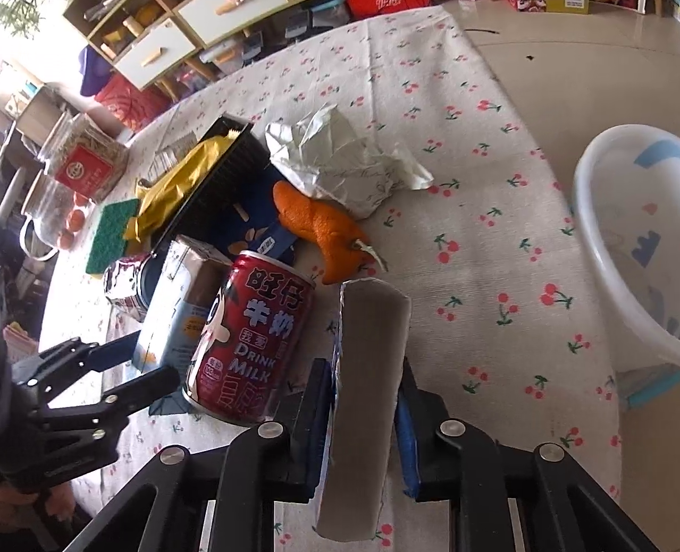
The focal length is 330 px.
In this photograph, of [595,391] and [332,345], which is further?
[332,345]

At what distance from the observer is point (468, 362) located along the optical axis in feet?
0.492

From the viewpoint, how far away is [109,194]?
420 millimetres

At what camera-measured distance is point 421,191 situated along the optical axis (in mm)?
194

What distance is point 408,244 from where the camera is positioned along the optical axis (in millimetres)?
185

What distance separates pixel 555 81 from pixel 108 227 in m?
0.882

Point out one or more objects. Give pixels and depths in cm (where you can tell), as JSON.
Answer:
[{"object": "white bin", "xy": [673, 240]}, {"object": "blue snack box", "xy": [367, 389], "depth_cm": 8.7}]

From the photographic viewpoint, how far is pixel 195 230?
0.218 metres

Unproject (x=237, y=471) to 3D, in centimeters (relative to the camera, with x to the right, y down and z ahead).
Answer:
(-2.3, 4.2, 5.9)

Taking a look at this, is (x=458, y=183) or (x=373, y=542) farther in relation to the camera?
(x=458, y=183)

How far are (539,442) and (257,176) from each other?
24.1cm

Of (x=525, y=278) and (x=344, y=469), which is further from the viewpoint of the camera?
(x=525, y=278)

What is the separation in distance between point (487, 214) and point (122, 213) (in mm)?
352

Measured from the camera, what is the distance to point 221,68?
1.090 metres

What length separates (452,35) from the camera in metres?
0.254

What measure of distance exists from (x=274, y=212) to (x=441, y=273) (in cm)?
11.7

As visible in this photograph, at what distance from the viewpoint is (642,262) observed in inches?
10.25

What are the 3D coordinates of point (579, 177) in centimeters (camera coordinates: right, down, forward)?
(15.3, -6.6, 16.3)
